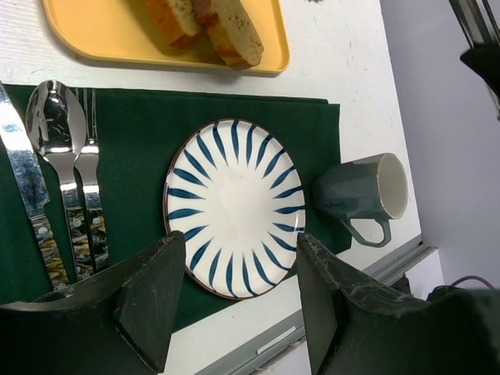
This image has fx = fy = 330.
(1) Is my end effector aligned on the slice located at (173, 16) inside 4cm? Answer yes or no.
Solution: no
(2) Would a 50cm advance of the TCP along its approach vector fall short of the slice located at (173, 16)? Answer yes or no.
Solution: no
